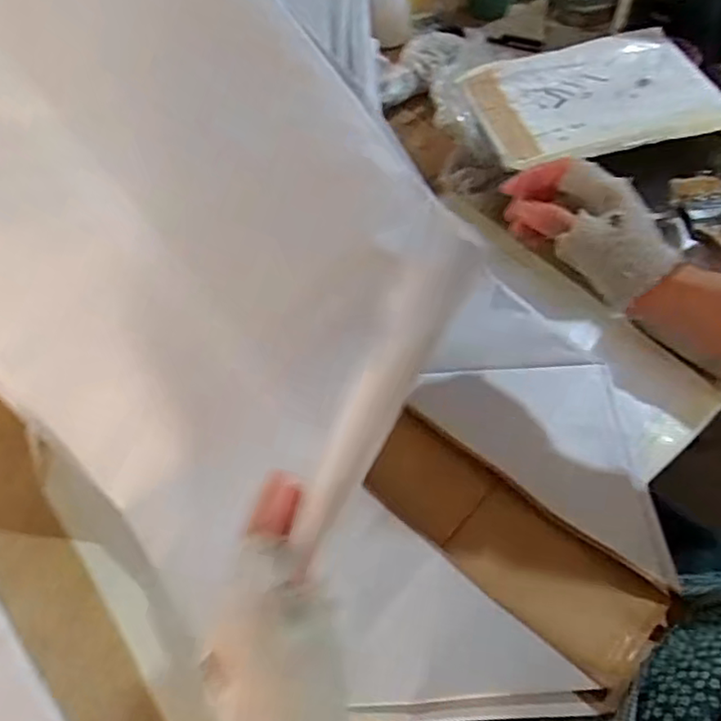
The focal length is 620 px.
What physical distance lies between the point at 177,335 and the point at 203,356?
26 millimetres

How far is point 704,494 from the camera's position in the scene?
118.0 centimetres

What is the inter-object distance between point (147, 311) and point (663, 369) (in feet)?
1.54

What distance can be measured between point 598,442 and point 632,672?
0.572 ft

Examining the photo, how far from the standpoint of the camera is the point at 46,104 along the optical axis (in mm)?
481

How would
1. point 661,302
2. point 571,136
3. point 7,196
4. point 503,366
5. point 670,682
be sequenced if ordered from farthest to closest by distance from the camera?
1. point 571,136
2. point 503,366
3. point 7,196
4. point 661,302
5. point 670,682

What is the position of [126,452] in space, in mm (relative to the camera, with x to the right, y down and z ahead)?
(-189, 74, 507)

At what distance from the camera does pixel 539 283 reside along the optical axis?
2.023 feet

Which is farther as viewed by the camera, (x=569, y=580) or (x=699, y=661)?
(x=569, y=580)

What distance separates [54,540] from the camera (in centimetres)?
51.7

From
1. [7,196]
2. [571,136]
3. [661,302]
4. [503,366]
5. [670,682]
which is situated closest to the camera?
[670,682]

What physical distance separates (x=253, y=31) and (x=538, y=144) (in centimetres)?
32.1

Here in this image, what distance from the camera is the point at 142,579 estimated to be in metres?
0.50

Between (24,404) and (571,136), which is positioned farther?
(571,136)

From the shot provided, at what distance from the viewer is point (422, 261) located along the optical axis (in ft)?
1.70

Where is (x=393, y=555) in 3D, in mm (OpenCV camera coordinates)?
(25, 145, 462)

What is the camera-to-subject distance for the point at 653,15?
2.657 feet

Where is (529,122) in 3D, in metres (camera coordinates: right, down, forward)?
(0.181, -0.256, 0.665)

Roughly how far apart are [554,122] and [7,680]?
0.69 metres

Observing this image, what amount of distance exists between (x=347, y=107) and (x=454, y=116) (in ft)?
0.74

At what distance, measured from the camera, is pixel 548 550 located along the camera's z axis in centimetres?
46.4

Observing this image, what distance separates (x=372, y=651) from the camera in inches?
17.17

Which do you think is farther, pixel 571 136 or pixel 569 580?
pixel 571 136
